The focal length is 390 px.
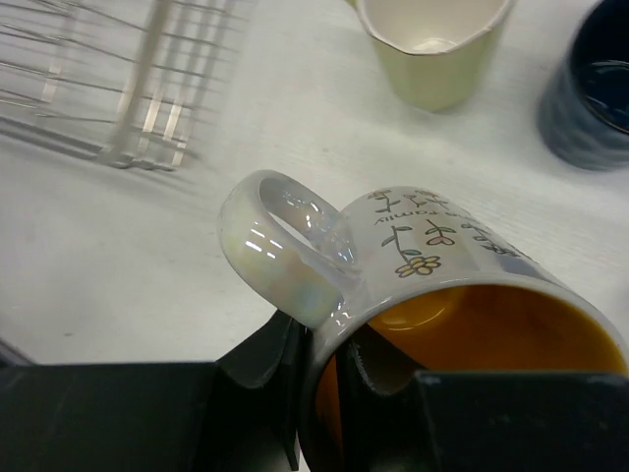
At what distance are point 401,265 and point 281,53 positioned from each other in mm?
311

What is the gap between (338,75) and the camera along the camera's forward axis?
1.090ft

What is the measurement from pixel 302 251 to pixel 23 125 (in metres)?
0.503

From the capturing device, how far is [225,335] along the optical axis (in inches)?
13.74

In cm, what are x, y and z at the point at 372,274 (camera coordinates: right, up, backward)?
(1.3, -0.9, -10.2)

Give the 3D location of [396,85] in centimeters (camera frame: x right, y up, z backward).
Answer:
(5.5, 11.6, -28.3)

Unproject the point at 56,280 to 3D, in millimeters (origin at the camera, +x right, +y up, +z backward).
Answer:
(-288, -42, -414)

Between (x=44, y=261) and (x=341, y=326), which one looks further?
(x=44, y=261)

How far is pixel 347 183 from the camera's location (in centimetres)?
32.4

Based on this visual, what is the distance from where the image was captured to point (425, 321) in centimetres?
16.5

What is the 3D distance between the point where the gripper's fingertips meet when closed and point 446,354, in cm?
5.8

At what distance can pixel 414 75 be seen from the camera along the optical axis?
243mm

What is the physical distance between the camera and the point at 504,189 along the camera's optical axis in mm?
288

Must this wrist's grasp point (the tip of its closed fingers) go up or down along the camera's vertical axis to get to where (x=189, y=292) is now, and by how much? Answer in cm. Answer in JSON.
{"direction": "down", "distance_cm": 2.9}

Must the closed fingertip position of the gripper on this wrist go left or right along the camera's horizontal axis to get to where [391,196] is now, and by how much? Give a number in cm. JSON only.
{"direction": "right", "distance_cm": 2.8}

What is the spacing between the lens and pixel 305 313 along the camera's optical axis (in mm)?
101

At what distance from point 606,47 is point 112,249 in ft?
1.451

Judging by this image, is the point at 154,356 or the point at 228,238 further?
the point at 154,356

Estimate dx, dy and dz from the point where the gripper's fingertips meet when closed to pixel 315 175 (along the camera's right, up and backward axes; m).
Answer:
(-0.004, 0.075, -0.183)

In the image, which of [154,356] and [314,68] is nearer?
[314,68]

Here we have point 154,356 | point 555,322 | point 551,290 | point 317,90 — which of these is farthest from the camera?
point 154,356

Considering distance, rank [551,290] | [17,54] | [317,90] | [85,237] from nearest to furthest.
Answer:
1. [551,290]
2. [317,90]
3. [85,237]
4. [17,54]

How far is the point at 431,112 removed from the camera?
1.007 ft

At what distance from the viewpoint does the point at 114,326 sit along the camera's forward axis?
38.7cm

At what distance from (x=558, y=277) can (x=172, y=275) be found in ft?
1.075

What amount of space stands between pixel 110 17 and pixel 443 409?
0.512 meters

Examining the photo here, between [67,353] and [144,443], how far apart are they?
0.463 m
